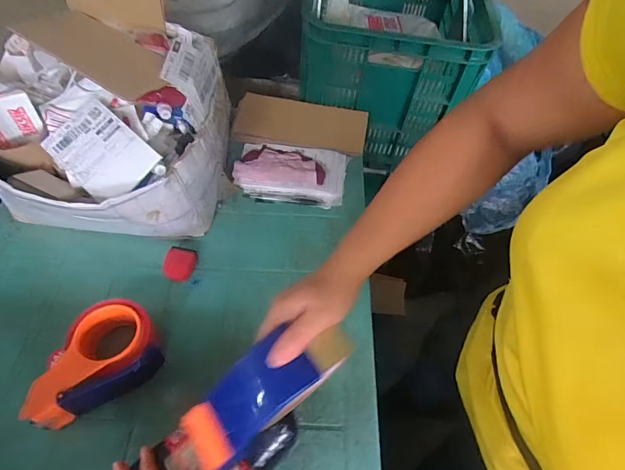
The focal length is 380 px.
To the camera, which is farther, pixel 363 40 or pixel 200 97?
pixel 363 40

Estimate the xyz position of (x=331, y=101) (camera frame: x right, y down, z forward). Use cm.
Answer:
(3.9, -27.8, 78.4)

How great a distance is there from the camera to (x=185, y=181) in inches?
21.03

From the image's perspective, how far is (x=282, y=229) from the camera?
64.8cm

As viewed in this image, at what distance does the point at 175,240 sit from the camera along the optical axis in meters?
0.61

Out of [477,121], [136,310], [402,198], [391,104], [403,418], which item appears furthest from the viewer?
[403,418]

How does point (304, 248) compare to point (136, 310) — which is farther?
point (304, 248)

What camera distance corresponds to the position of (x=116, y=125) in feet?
1.73

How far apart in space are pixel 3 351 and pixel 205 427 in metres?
0.36

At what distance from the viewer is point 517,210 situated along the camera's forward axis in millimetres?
1120

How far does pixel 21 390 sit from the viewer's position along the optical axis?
503 mm

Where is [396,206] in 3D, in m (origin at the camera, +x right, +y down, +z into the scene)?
(0.084, -0.028, 0.377)

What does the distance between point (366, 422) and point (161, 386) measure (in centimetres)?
27.3

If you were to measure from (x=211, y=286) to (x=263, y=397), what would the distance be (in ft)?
0.90

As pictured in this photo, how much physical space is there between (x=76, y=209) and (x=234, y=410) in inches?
13.07

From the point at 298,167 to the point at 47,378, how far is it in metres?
0.47

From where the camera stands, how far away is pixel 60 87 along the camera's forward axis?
1.897 ft

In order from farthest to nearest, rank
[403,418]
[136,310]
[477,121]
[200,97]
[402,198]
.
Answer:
[403,418]
[200,97]
[136,310]
[402,198]
[477,121]

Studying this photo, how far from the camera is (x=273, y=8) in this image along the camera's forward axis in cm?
90.4

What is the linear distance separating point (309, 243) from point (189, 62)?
1.088 feet

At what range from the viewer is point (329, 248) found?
2.061 feet

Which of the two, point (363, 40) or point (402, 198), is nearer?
point (402, 198)

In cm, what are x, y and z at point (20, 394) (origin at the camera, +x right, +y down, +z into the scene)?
(-38.8, 21.2, 50.0)
